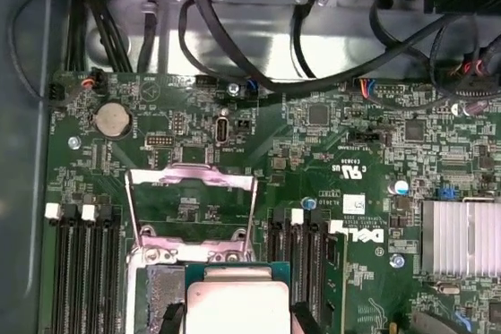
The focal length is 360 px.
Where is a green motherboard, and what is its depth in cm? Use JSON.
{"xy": [345, 169], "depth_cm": 21.3}
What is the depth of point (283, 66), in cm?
22.8
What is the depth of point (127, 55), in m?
0.23
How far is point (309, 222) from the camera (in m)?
0.20
